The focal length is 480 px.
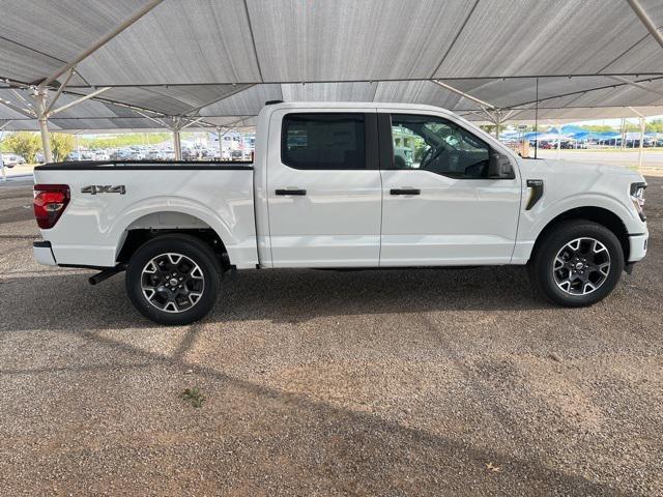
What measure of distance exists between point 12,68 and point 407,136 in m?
8.34

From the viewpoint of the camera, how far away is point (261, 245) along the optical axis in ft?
14.6

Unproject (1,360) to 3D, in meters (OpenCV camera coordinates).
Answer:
(-2.65, 0.90, 3.88)

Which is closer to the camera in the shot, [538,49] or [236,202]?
[236,202]

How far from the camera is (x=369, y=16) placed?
831 cm

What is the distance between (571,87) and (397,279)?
11.9 meters

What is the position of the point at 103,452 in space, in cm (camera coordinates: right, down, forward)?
(-127, 114, 269)

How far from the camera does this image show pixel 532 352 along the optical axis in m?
3.90

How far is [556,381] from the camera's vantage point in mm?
3424

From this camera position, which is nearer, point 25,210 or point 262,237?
point 262,237

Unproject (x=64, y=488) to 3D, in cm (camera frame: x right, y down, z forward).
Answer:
(-133, 120, 242)

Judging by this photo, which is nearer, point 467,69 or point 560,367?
point 560,367

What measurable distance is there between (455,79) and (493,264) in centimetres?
759

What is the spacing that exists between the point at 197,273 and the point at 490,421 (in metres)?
2.83

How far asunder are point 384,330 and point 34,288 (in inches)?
173

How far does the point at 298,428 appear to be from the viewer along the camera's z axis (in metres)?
2.90

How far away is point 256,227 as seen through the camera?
4395 millimetres

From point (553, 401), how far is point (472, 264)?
67.6 inches

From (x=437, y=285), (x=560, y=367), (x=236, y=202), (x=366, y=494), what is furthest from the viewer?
(x=437, y=285)

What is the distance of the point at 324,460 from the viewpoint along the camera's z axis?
261cm

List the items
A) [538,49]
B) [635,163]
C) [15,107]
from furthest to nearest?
[635,163] → [15,107] → [538,49]

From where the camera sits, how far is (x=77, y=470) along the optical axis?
100 inches

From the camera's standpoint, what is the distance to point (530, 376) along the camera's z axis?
3502 millimetres
